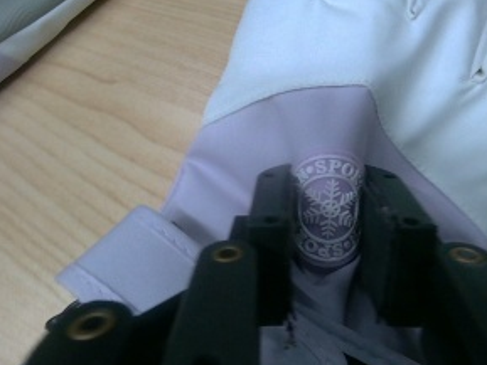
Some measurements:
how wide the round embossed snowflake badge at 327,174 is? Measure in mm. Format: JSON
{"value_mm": 14}
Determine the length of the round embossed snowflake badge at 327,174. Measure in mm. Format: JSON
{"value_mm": 27}
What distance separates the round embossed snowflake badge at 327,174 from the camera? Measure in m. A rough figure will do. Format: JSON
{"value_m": 0.09}
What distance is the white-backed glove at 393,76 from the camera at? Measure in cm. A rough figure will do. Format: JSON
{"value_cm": 9}
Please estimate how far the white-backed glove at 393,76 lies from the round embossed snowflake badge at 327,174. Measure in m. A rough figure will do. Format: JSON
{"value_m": 0.03}
